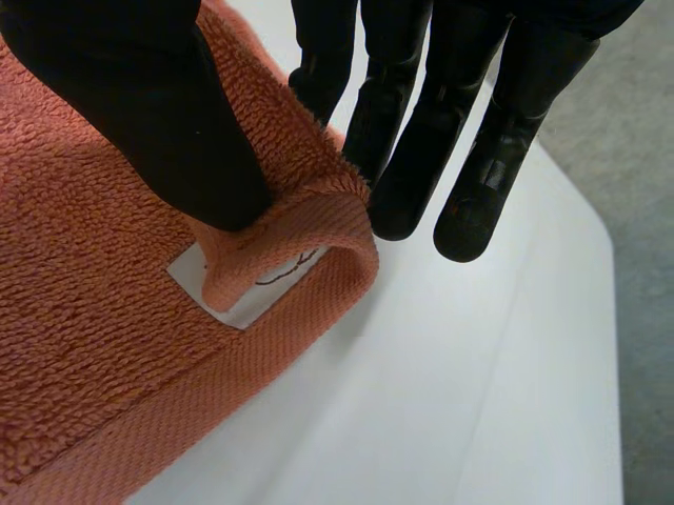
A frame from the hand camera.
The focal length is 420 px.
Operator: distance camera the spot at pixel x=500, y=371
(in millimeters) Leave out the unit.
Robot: 234
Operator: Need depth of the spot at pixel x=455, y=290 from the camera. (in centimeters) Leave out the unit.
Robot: 24.0
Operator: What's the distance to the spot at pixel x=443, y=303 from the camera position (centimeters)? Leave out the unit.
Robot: 22.8
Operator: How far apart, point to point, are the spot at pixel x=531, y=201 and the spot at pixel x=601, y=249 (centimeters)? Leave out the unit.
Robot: 15.5
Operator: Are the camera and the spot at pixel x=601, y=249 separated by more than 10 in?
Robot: Yes.
